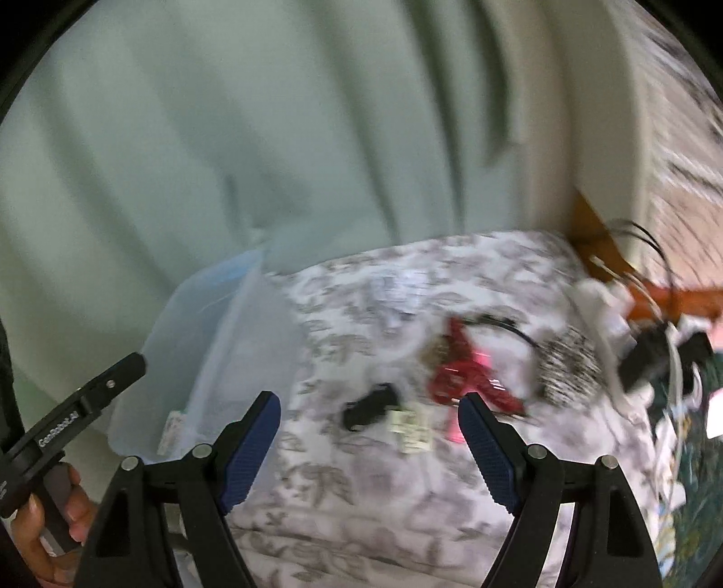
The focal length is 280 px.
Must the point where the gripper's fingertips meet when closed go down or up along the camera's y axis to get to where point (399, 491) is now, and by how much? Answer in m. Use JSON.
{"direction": "down", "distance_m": 0.142}

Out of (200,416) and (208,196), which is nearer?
(200,416)

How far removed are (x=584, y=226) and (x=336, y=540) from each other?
0.525m

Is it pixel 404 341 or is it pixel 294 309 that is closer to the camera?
pixel 404 341

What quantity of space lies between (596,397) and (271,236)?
606mm

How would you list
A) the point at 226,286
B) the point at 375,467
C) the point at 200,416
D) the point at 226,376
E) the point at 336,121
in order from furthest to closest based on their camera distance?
the point at 226,286
the point at 336,121
the point at 375,467
the point at 226,376
the point at 200,416

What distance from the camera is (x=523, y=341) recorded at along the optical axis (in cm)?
30.4

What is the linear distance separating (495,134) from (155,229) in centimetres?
59.1

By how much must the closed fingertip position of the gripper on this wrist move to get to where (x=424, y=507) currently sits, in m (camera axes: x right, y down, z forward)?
(0.056, 0.150, 0.096)

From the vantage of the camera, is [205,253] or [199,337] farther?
[205,253]

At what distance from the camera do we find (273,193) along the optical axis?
0.422 meters

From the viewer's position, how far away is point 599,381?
226 mm

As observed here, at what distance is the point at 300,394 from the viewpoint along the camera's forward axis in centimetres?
37.2

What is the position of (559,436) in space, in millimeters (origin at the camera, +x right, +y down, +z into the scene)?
(199, 122, 217)

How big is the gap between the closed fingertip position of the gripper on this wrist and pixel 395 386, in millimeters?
210

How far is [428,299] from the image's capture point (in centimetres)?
40.4

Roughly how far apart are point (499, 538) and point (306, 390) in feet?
0.998

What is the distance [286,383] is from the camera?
1.221 feet

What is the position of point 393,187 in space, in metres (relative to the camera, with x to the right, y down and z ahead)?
(0.041, -0.199, 0.389)

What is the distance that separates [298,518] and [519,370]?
11.91 inches

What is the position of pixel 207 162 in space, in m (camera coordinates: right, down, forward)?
(-0.280, -0.276, 0.374)

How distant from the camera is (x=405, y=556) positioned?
18.6 centimetres

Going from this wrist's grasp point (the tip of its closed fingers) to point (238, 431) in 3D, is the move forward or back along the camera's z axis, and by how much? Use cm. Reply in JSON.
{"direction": "back", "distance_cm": 4.8}

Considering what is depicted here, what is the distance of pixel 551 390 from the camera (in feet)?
0.728

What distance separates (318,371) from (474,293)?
25.0 centimetres

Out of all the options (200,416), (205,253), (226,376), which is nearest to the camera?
(200,416)

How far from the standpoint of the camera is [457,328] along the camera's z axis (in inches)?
10.53
